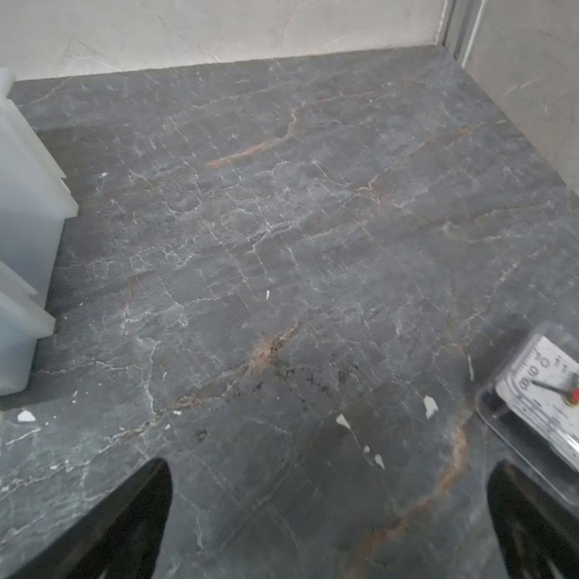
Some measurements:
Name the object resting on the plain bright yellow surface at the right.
The surface is grey and veined; a dial in a clear case
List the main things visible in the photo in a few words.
Stacked translucent containers, clear-cased dial, marbled surface, gripper tips
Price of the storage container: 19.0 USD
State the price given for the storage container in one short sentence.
The storage container costs 19.0 USD.
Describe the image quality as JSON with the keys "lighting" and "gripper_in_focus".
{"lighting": "soft and even", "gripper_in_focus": false}
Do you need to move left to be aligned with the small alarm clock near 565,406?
No
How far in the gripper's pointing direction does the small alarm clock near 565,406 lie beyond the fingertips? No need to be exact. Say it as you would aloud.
Five centimetres
